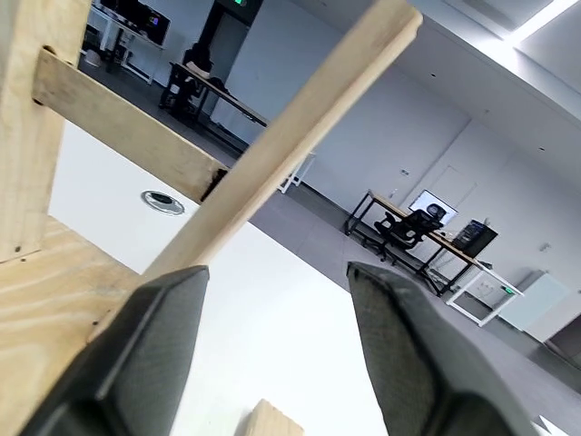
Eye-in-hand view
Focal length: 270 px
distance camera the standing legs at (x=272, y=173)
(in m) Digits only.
0.122
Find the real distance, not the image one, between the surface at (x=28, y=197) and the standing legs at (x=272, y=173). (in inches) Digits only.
6.6
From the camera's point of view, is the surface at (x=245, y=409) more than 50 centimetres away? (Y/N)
N
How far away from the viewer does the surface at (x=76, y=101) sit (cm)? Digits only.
14.7
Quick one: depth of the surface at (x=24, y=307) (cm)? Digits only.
16.9
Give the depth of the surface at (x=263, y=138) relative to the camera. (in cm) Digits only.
12.7
